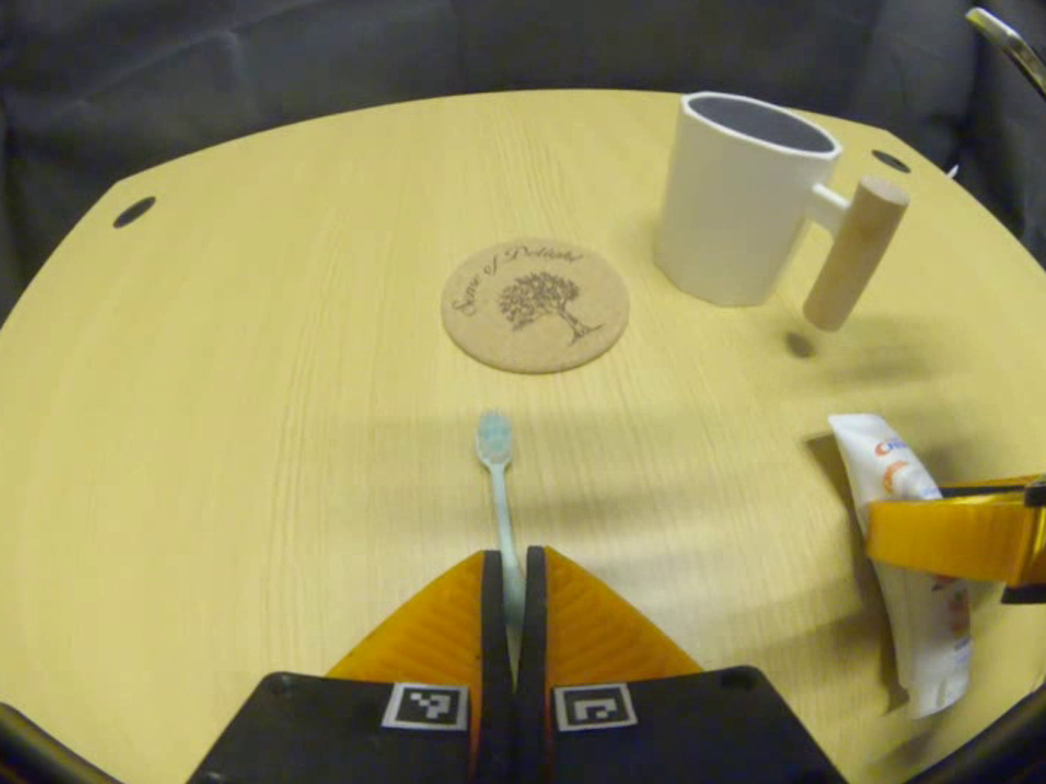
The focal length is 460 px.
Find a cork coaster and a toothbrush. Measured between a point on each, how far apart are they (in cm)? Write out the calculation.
Cork coaster: pixel (536, 302), depth ≈ 23.6 cm
Toothbrush: pixel (491, 432), depth ≈ 18.9 cm
Gap across the image ≈ 7.2 cm
Depth gap = 23.6 − 18.9 = 4.7 cm
Distance = √(gap across the image² + depth gap²) = √(7.2² + 4.7²) = 8.6 cm
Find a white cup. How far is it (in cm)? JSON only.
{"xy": [749, 157], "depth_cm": 16.2}
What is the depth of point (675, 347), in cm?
22.2
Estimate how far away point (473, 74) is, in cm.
49.5
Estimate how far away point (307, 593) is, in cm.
15.4
